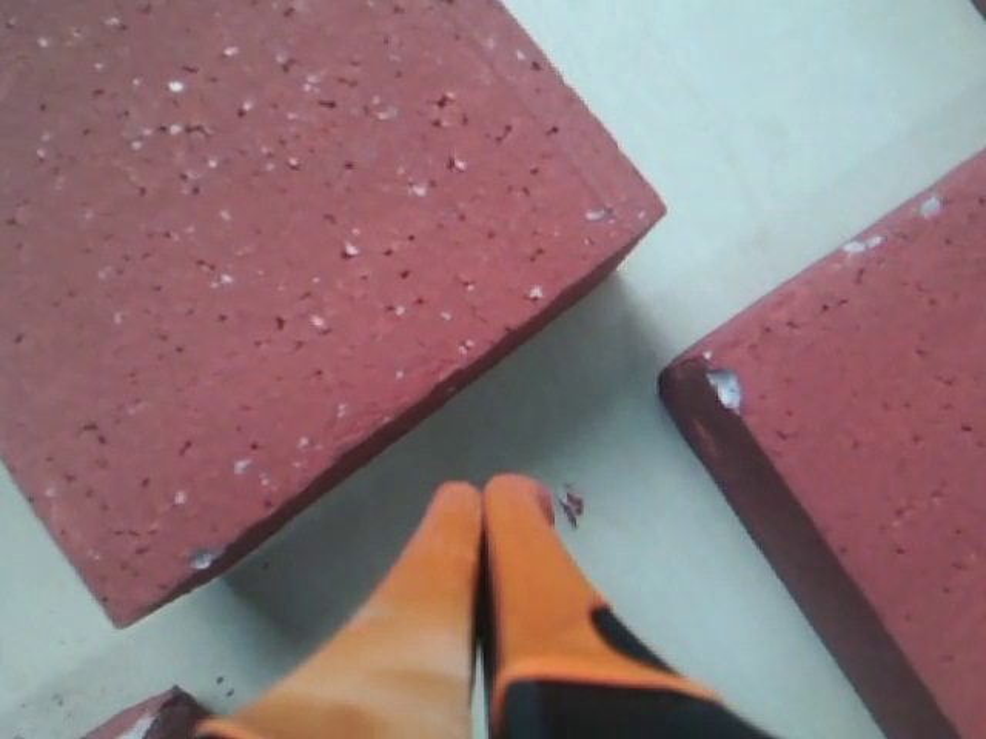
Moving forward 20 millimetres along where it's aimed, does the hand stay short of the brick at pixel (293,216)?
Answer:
yes
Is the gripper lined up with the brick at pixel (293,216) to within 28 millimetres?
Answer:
no
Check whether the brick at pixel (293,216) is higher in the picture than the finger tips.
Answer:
yes
